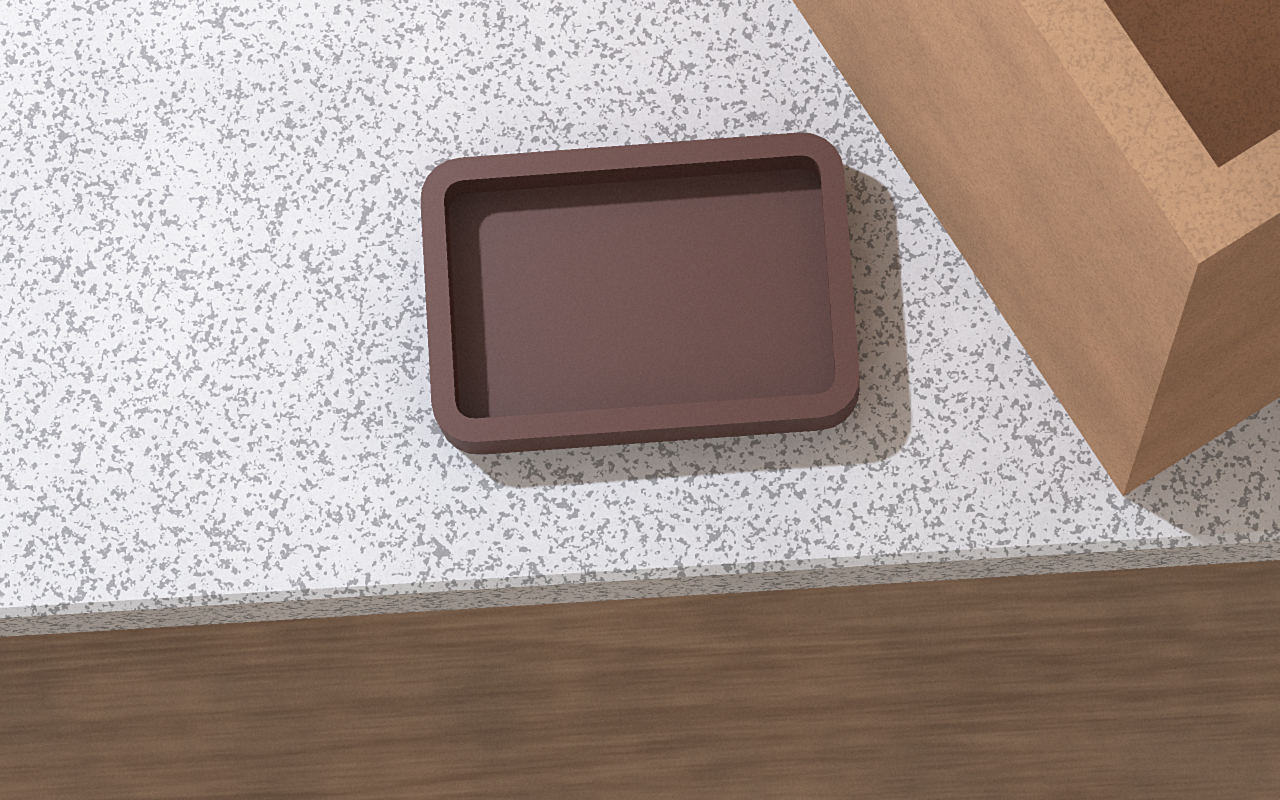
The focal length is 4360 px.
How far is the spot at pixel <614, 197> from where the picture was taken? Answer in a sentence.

The distance from the camera to the spot at pixel <614, 197> comes out to 0.968 m.

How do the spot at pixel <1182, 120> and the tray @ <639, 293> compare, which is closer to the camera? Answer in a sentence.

Comparing the spot at pixel <1182, 120> with the tray @ <639, 293>, the nearer to the camera is the spot at pixel <1182, 120>.

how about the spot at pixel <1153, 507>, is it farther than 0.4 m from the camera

Yes.

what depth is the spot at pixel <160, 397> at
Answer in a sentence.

The spot at pixel <160, 397> is at a depth of 0.967 m.

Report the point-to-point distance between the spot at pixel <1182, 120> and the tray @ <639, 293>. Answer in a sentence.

Measured point to point, the spot at pixel <1182, 120> and the tray @ <639, 293> are 0.241 m apart.

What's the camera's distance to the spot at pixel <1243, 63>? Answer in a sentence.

The distance between the lens and the spot at pixel <1243, 63> is 0.967 m.

